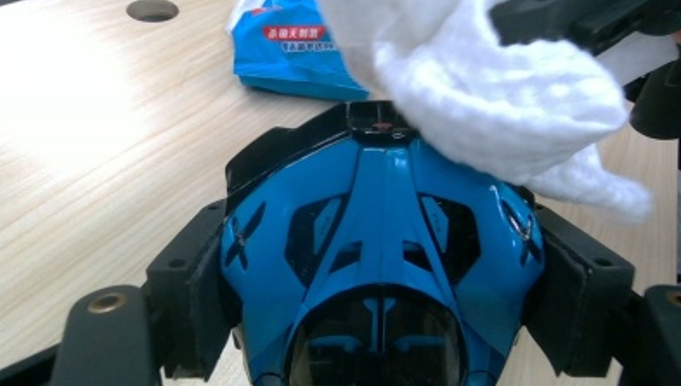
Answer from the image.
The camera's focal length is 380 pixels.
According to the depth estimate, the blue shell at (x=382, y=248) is 7 cm from the camera.
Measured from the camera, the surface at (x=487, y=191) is 7 cm away.
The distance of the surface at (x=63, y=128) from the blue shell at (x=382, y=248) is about 29 cm.
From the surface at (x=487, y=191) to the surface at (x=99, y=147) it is 28 cm.
